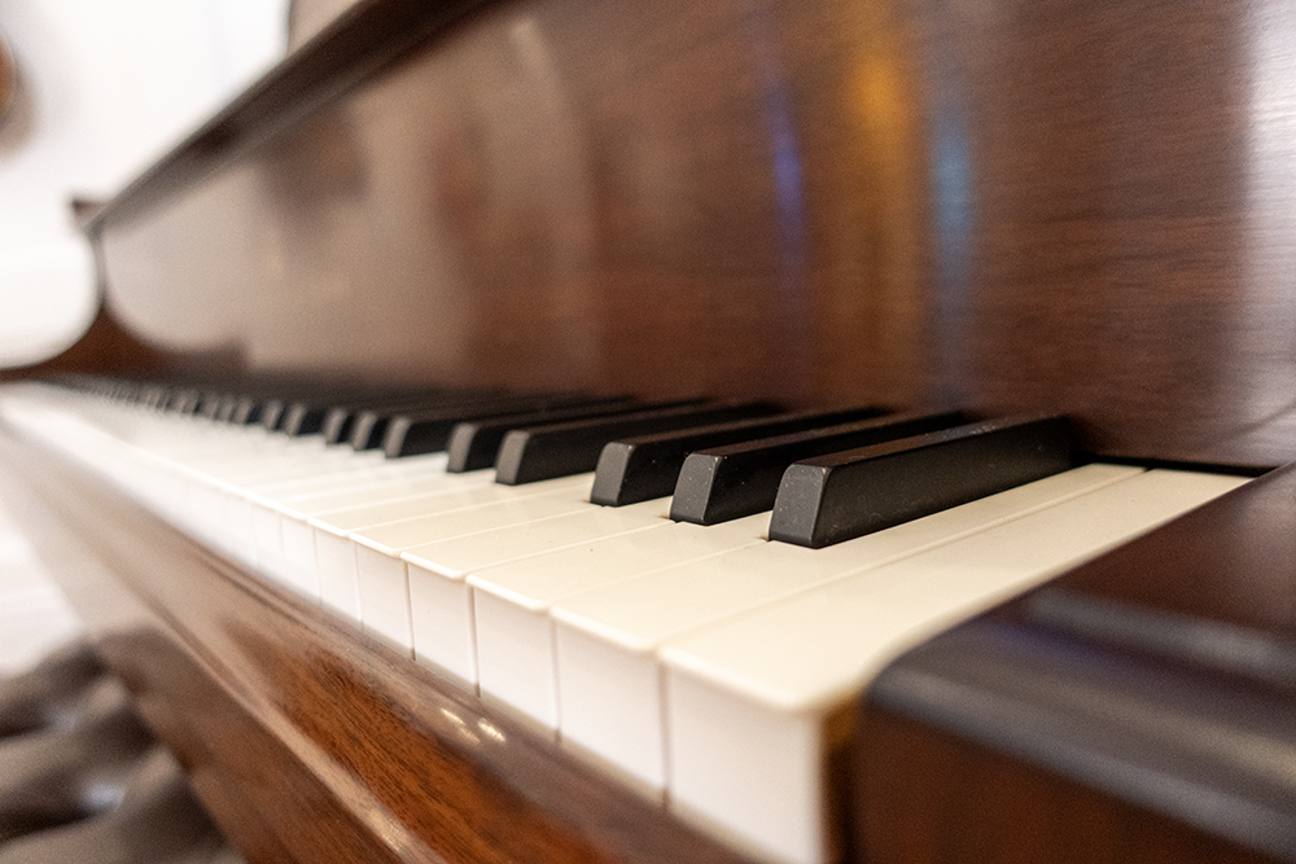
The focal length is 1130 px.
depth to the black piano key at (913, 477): 25 centimetres.
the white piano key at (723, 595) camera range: 20 centimetres.
